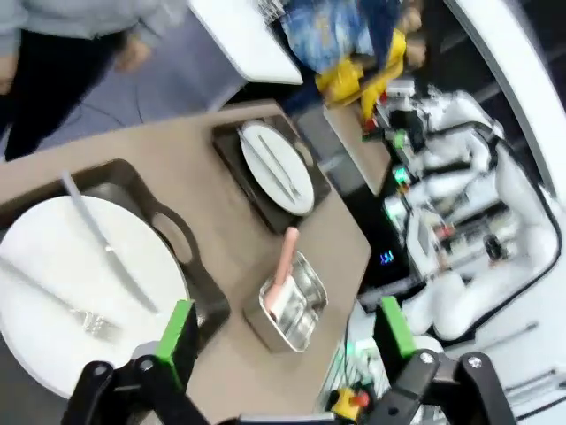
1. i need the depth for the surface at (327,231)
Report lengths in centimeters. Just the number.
88.9
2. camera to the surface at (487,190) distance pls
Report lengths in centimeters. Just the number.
351.0
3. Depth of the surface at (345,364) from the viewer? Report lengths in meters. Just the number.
0.927
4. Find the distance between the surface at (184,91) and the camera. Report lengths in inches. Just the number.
84.8
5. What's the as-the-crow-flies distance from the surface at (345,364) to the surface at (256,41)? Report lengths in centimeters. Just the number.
131.0
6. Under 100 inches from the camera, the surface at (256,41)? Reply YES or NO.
YES
